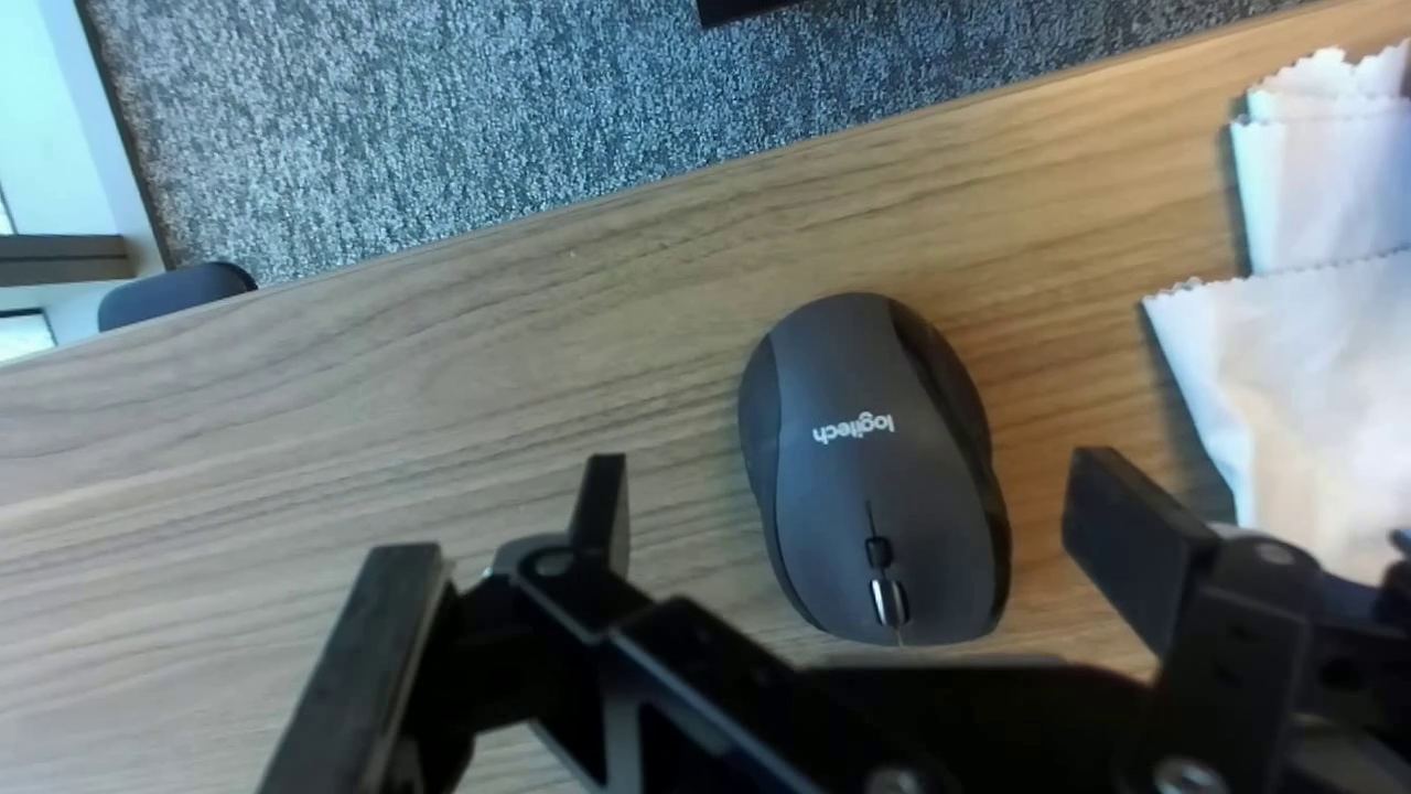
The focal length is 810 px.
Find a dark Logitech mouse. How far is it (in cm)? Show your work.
Location: (864, 428)
Edges: (835, 295), (907, 644)
Apparent size = sqrt((907 - 835)**2 + (644 - 295)**2) = 356 px
Actual size ~ 9.7 cm
Distance = focal length * actual size / apparent size = 810 * 9.7 / 356 = 22.1 cm
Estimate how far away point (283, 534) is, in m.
0.284
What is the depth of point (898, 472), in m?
0.201
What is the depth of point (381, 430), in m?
0.270
